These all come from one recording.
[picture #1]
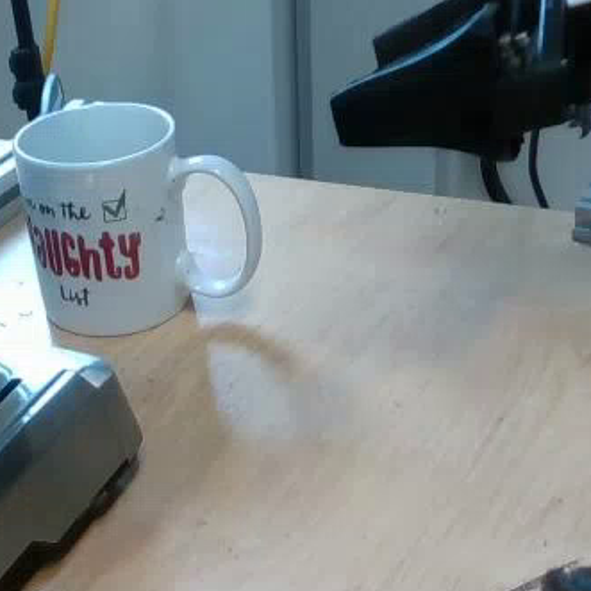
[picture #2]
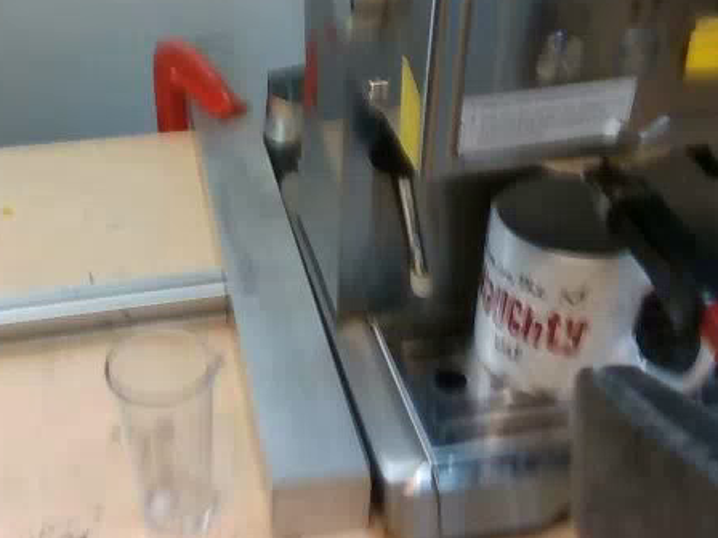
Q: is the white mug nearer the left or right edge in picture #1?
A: Left.
